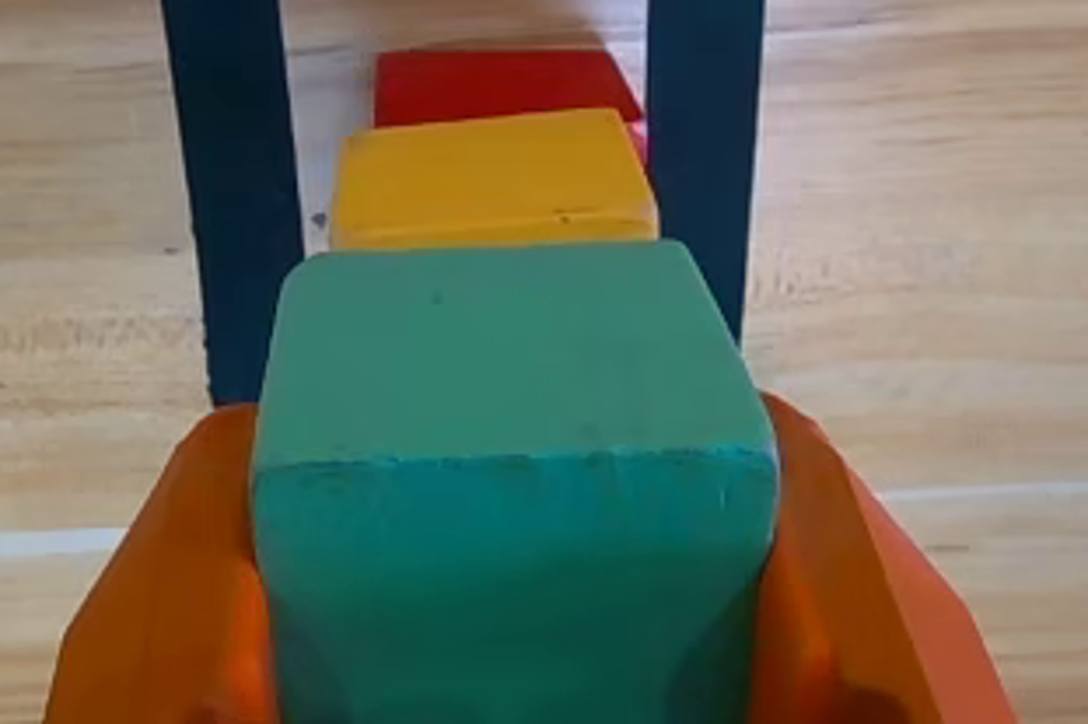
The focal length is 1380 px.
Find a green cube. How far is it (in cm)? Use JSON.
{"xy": [512, 470], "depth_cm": 11.0}
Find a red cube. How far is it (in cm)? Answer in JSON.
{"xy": [505, 85], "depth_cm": 23.3}
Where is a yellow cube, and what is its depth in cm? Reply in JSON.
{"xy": [488, 183], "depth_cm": 17.1}
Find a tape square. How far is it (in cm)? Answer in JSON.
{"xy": [208, 85], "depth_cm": 23.9}
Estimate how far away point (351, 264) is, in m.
0.133
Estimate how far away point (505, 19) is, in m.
0.234
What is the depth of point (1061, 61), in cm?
23.7
